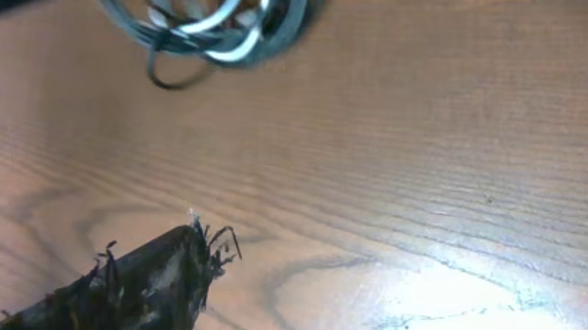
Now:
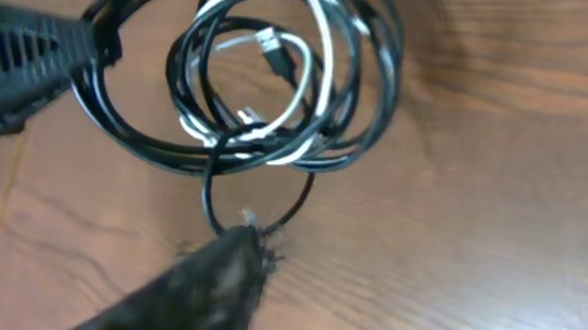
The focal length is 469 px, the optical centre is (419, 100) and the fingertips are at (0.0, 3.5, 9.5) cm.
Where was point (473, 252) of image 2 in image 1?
[353, 137]
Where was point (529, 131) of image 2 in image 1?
[404, 15]
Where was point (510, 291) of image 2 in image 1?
[390, 169]
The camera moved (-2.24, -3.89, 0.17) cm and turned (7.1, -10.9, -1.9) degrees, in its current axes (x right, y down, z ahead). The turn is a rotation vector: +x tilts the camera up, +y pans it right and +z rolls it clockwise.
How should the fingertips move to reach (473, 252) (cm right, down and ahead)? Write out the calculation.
Same point in image 1: (353, 137)
Lens distortion: small
Without the rotation = (353, 137) rotated by (-7.1, 10.9, 1.9) degrees = (440, 195)
Disparity in y = 195 − 252 = -57 px
Pixels from centre = 195 − 100 = 95 px
Depth = (focal length × move down − pixels from centre × move ahead) / disparity = (469 × (-3.89) − 95 × 0.17) / (-57) = (-1824.41 − 16.15) / (-57) = -1840.56 / (-57) = 32.3 cm
Right of the camera = (x − centre x) × depth / focal length = (473 − 419) × 32.3 / 469 = 3.7 cm
Down from the camera = (y − centre y) × depth / focal length = (252 − 100) × 32.3 / 469 = 10.5 cm
Offset = (right, down, depth) − fingertips = (3.7, 10.5, 32.3) − (0.0, 3.5, 9.5) = (3.7, 7.0, 22.8) cm
If I closed now, would that point be between the fingertips? no
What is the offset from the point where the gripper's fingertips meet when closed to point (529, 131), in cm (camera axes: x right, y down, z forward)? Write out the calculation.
Same point in image 1: (404, 15)
Lens distortion: small
Without the rotation = (404, 15) rotated by (-7.1, 10.9, 1.9) degrees = (495, 75)
Disparity in y = 75 − 131 = -56 px
Pixels from centre = 75 − 100 = -25 px
Depth = (focal length × move down − pixels from centre × move ahead) / disparity = (469 × (-3.89) − (-25) × 0.17) / (-56) = (-1824.41 − (-4.25)) / (-56) = -1820.16 / (-56) = 32.5 cm
Right of the camera = (x − centre x) × depth / focal length = (529 − 419) × 32.5 / 469 = 7.6 cm
Down from the camera = (y − centre y) × depth / focal length = (131 − 100) × 32.5 / 469 = 2.1 cm
Offset = (right, down, depth) − fingertips = (7.6, 2.1, 32.5) − (0.0, 3.5, 9.5) = (7.6, -1.4, 23.0) cm
If I closed now, would that point be between the fingertips? no
